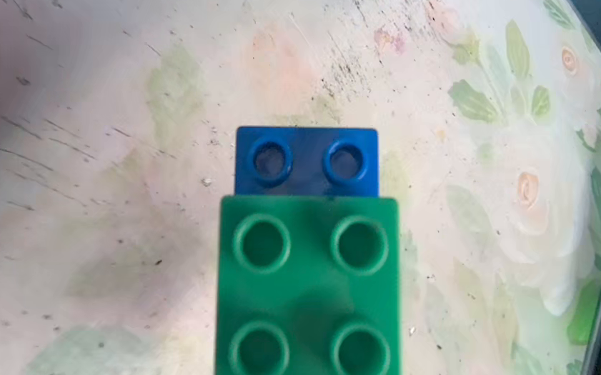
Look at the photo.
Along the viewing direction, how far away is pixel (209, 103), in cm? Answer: 24.0 cm
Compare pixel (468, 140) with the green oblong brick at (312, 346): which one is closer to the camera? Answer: the green oblong brick at (312, 346)
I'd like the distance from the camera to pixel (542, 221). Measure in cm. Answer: 37.3 cm
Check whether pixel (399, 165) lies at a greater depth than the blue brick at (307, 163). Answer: yes
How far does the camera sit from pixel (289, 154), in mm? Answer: 93 mm
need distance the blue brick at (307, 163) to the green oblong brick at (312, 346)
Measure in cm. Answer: 3.1 cm
